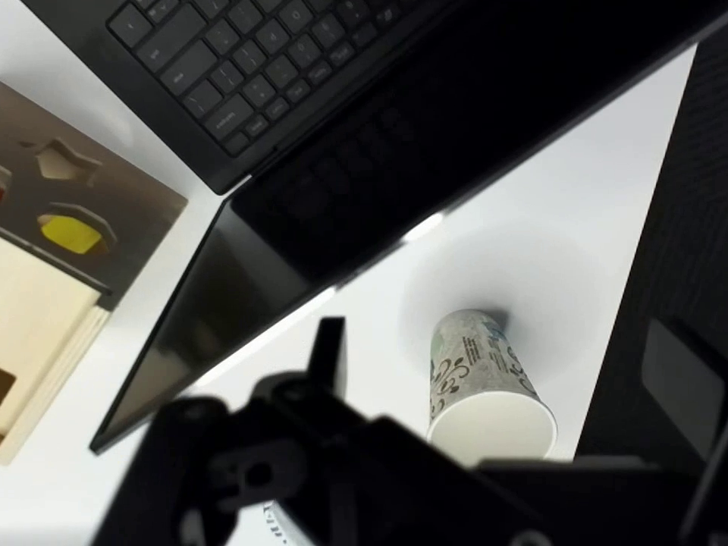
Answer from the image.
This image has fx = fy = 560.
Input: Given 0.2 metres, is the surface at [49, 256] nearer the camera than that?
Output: No
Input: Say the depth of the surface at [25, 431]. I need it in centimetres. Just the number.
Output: 32
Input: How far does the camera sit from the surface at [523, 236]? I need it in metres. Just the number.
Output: 0.41
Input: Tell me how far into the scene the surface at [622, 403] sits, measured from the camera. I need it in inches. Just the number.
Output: 62
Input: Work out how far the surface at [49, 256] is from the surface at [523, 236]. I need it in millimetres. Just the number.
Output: 301
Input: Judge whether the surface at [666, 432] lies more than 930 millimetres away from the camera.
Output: Yes
